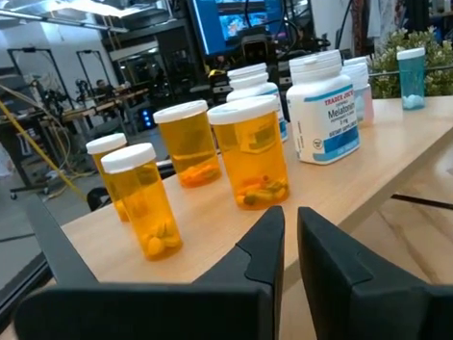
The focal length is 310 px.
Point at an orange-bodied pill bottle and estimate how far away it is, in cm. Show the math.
Position in the image: (252, 158)
Edges: (222, 159), (283, 148)
Span in the image = sqrt((283 - 222)^2 + (159 - 148)^2) = 62 px
Real span ≈ 4.1 cm
Depth = focal length * real span / span in the image = 310 * 4.1 / 62 = 20.5 cm
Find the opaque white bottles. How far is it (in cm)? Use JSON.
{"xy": [327, 99], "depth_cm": 23.8}
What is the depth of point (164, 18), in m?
5.100
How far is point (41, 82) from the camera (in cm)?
449.1
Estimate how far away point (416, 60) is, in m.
0.323
